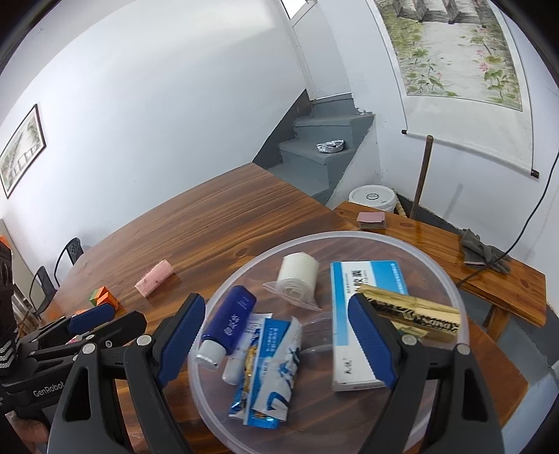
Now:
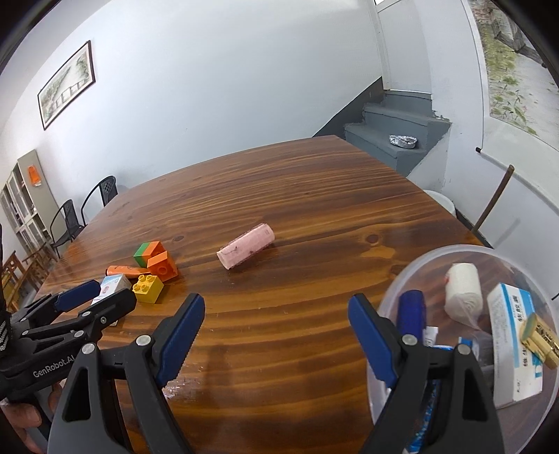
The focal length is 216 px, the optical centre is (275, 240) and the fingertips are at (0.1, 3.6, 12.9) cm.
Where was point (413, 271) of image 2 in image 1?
[244, 271]
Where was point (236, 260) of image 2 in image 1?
[147, 289]
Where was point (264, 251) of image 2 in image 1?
[168, 279]
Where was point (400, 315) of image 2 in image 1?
[221, 308]
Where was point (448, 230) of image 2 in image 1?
[316, 225]
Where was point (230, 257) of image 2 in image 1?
[142, 287]
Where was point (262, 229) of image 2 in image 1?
[162, 264]
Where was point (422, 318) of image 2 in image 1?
[241, 308]
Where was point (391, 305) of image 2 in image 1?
[216, 301]
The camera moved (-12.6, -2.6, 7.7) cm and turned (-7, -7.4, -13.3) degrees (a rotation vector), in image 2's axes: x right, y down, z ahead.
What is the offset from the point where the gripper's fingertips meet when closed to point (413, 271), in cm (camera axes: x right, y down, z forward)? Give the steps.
Same point in image 1: (244, 271)
Lens distortion: too large to triangulate
Estimated depth ≈ 15.6 cm
Right of the camera ≈ 11.8 cm
Down from the camera ≈ 2.7 cm
From the fingertips = (right, down, depth) - fingertips = (11.8, 2.7, 15.6) - (0.1, 3.6, 12.9) = (11.7, -0.9, 2.7) cm
Would the fingertips close on that exact spot? no
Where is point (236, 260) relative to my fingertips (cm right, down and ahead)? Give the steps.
Same point in image 1: (147, 289)
Lens distortion: too large to triangulate
Estimated depth ≈ 24.4 cm
Right of the camera ≈ -4.5 cm
Down from the camera ≈ 2.4 cm
From the fingertips = (right, down, depth) - fingertips = (-4.5, 2.4, 24.4) - (0.1, 3.6, 12.9) = (-4.6, -1.2, 11.5) cm
Would the fingertips close on that exact spot? no
